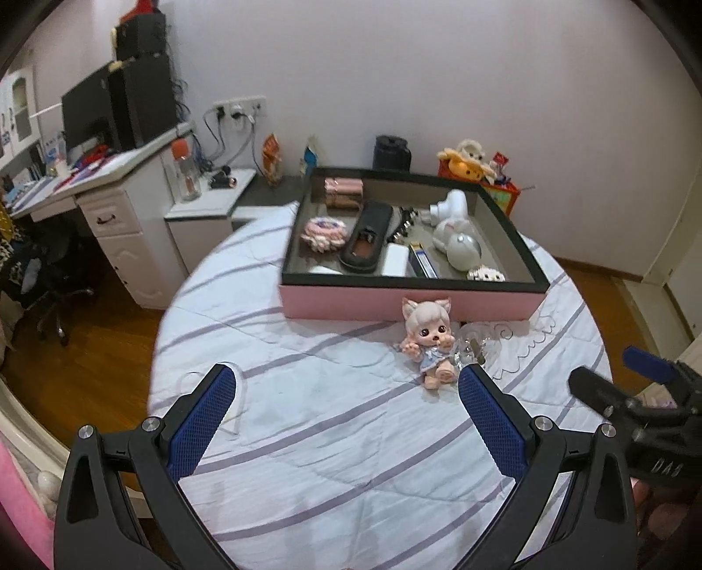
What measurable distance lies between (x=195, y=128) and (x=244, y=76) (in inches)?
13.40

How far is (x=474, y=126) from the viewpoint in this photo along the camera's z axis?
36.88 inches

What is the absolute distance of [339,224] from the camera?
326 millimetres

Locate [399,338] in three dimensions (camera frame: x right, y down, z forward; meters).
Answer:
(0.053, 0.048, 0.253)

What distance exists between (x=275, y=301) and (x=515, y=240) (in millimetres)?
304

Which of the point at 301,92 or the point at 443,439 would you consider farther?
the point at 301,92

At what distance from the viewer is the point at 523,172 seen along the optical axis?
41.70 inches

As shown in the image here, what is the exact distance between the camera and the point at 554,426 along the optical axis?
0.057m

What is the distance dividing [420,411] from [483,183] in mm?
995

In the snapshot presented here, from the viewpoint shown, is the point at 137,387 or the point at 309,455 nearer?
the point at 309,455

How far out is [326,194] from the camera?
1.217ft

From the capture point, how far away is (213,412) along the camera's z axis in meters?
0.085

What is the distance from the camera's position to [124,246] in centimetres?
79.0

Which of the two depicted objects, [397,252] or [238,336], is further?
[397,252]

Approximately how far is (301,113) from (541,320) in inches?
43.94

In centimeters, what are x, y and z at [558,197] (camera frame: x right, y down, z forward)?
(122.3, -51.7, 111.4)

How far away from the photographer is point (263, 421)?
0.190m

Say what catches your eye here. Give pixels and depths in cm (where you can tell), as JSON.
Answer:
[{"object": "small doll", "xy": [428, 336], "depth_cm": 21.9}, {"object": "white desk", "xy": [109, 210]}, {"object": "round bed", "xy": [307, 438], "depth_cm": 18.4}, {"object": "pink tray", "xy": [344, 303], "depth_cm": 24.6}]
